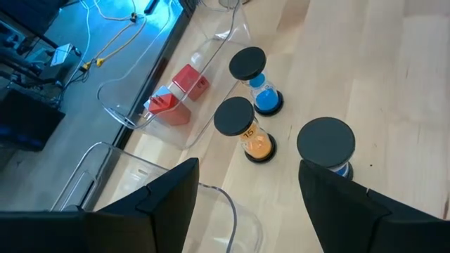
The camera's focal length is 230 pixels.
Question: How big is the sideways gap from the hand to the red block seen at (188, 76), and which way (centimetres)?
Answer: left: 8.4 centimetres

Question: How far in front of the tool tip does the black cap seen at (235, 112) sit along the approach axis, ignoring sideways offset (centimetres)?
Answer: roughly 14.2 centimetres

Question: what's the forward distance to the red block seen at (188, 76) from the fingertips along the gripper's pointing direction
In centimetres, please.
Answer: roughly 33.4 centimetres

